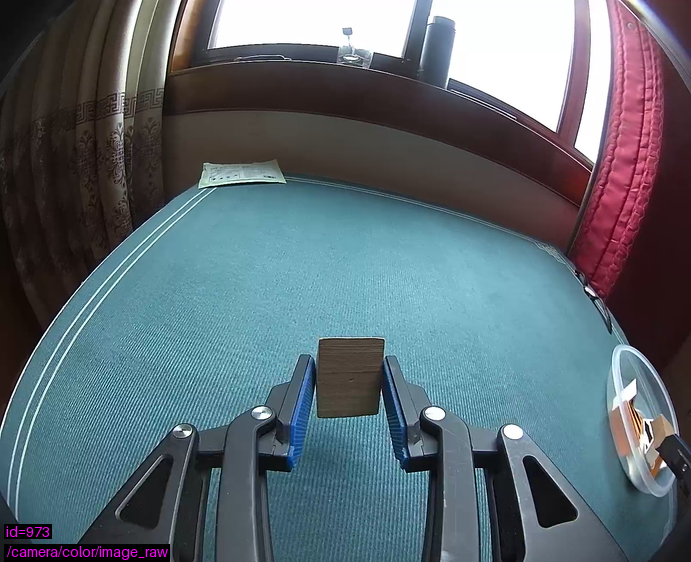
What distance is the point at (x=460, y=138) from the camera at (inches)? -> 17.5 inches
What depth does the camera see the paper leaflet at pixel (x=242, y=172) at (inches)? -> 16.0 inches
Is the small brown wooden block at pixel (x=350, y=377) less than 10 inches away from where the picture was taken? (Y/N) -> Y
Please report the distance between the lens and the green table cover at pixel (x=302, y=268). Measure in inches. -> 9.8 inches
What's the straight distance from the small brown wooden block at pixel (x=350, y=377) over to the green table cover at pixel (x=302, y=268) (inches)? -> 6.0 inches
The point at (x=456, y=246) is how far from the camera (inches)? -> 13.9 inches
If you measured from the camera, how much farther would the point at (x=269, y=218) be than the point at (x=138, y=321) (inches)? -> 6.0 inches
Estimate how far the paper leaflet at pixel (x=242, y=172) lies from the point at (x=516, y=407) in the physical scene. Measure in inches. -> 19.6 inches
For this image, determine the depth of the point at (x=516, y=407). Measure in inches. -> 6.5 inches
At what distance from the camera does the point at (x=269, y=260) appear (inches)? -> 9.8 inches
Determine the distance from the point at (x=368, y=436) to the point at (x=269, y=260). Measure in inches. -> 7.2 inches
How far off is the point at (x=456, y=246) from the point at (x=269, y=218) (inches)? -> 10.2 inches
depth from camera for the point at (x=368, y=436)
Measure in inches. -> 5.5 inches
